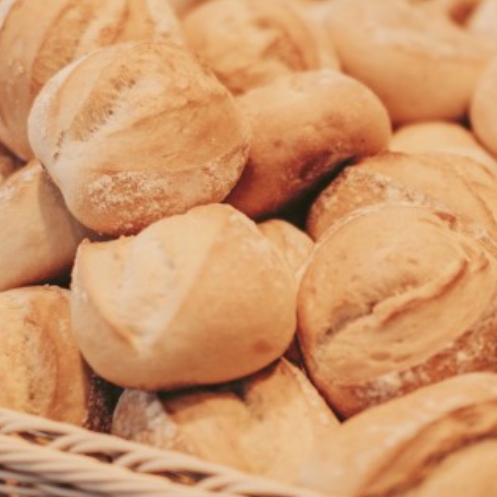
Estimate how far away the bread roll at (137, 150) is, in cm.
55.3
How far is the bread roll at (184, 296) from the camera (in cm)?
52.1
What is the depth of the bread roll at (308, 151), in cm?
60.1
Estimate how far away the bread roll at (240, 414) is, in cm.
52.5
